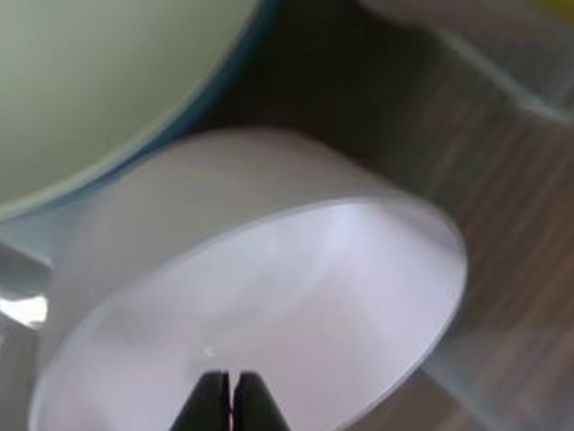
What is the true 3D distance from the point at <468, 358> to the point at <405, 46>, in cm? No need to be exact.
roughly 13 centimetres

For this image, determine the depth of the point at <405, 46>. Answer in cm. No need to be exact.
roughly 21 centimetres

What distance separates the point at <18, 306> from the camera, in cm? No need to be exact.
roughly 20 centimetres

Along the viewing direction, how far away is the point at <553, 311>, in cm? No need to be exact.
roughly 25 centimetres

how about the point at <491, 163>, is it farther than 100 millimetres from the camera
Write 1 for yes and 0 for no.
1

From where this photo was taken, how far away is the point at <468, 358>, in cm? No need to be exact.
roughly 25 centimetres

